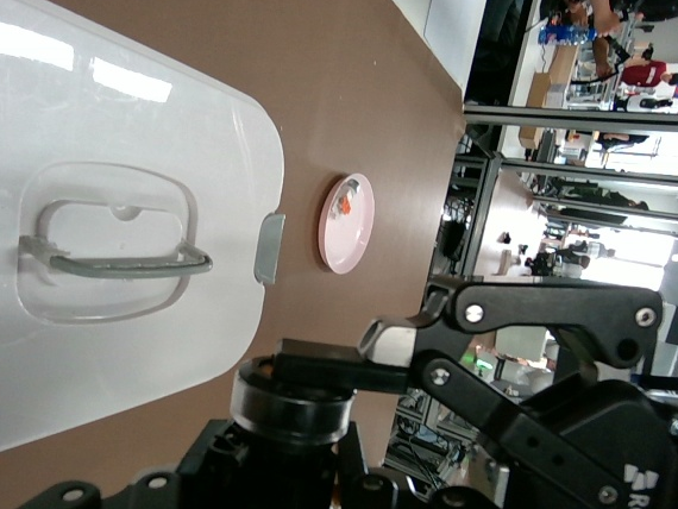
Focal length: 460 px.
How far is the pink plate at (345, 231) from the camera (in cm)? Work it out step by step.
Actual size ≈ 17.7 cm
Edge pixels: (336, 272), (355, 173)
Size in pixels = √((355 − 336)² + (272 − 173)²) = 101 px
Distance from the camera = focal length × actual size / size in pixels = 460 × 17.7 / 101 = 80.6 cm
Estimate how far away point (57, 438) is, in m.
0.452
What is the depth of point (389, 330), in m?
0.136
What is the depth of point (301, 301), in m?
0.781
